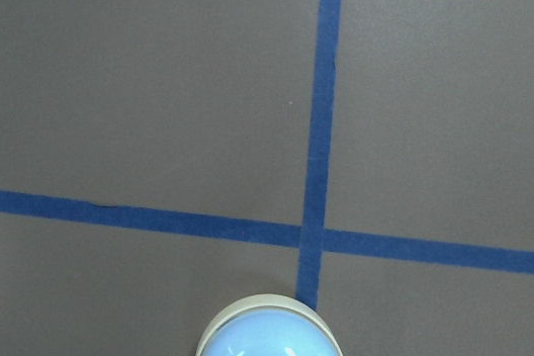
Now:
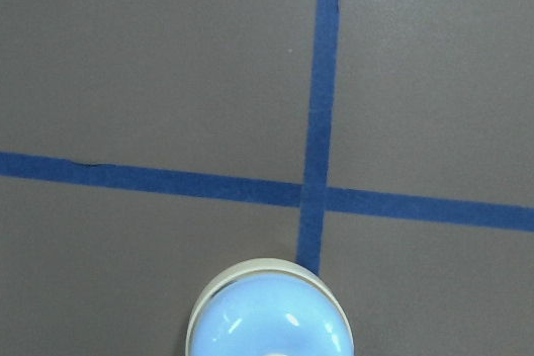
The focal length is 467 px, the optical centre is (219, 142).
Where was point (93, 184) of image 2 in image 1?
[110, 224]
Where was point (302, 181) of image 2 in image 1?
[301, 223]
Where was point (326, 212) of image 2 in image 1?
[323, 252]
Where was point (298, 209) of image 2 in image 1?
[298, 249]
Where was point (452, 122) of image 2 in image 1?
[440, 170]
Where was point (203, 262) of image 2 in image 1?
[210, 297]
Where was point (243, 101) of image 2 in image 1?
[247, 149]
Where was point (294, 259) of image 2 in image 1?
[293, 295]
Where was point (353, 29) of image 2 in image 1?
[348, 84]
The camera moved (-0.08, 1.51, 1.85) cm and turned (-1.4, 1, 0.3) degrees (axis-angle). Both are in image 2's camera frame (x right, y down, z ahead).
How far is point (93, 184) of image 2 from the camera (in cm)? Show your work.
In image 1: (110, 224)
Lens distortion: small
Without the rotation = (110, 224) rotated by (1.4, -1, -0.3) degrees = (102, 213)
Parallax in y = 213 - 184 = 29 px
Pixels from centre = 213 - 142 = 71 px
Depth = (focal length * move down - pixels from centre * move ahead) / parallax = (467 * 1.51 - 71 * 1.85) / 29 = (705.17 - 131.35) / 29 = 573.82 / 29 = 19.8 cm
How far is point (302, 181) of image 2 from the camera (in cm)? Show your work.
In image 1: (301, 223)
Lens distortion: small
Without the rotation = (301, 223) rotated by (1.4, -1, -0.3) degrees = (293, 211)
Parallax in y = 211 - 181 = 30 px
Pixels from centre = 211 - 142 = 69 px
Depth = (focal length * move down - pixels from centre * move ahead) / parallax = (467 * 1.51 - 69 * 1.85) / 30 = (705.17 - 127.65) / 30 = 577.52 / 30 = 19.3 cm
